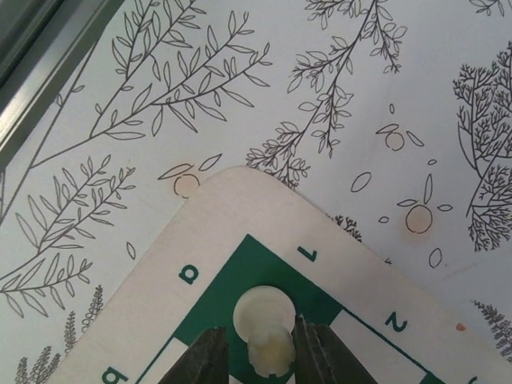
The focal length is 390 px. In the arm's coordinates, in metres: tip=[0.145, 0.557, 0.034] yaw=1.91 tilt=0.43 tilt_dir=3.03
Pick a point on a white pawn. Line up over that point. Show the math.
White pawn: at (264, 310)
Going straight down, the gripper lands at: (270, 348)
Offset right in the image ~ 0.002 m
Offset up in the image ~ 0.005 m
Image right, in the arm's axes = (cos(yaw), sin(yaw)) = (cos(1.91), sin(1.91)) = (-0.333, 0.943)
Image up, in the arm's axes = (-sin(yaw), cos(yaw)) = (-0.943, -0.333)
Move = offset right * image right + offset up * image up = 0.002 * (-0.333, 0.943) + 0.005 * (-0.943, -0.333) = (-0.005, 0.000) m
Goal = tip + move = (0.145, 0.557) + (-0.005, 0.000) = (0.140, 0.557) m
Length of the move = sqrt((-0.005)**2 + 0.000**2) = 0.005 m
Lined up before the move (within 0.02 m)? 0.005 < 0.02, so yes
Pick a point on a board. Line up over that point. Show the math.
Board: at (245, 238)
Going straight down, the gripper lands at: (270, 348)
Offset right in the image ~ -0.003 m
Offset up in the image ~ 0.025 m
Image right, in the arm's axes = (cos(yaw), sin(yaw)) = (cos(1.91), sin(1.91)) = (-0.333, 0.943)
Image up, in the arm's axes = (-sin(yaw), cos(yaw)) = (-0.943, -0.333)
Move = offset right * image right + offset up * image up = -0.003 * (-0.333, 0.943) + 0.025 * (-0.943, -0.333) = (-0.023, -0.011) m
Goal = tip + move = (0.145, 0.557) + (-0.023, -0.011) = (0.122, 0.546) m
Length of the move = sqrt((-0.023)**2 + (-0.011)**2) = 0.025 m
Lined up before the move (within 0.02 m)? 0.025 >= 0.02, so no
